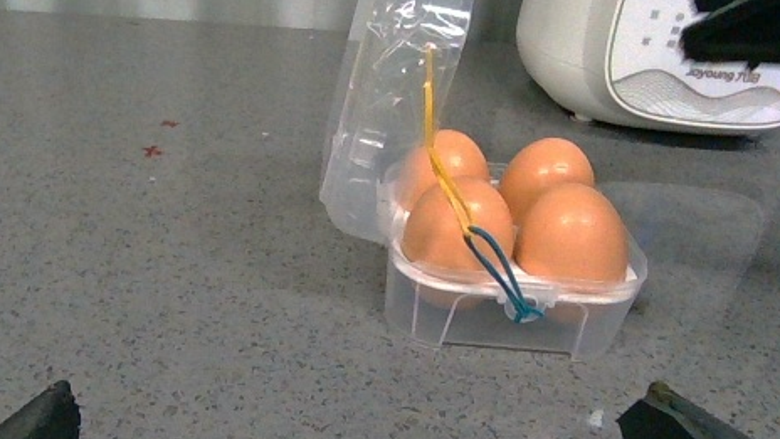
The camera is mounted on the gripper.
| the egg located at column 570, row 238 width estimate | 0.039 meters |
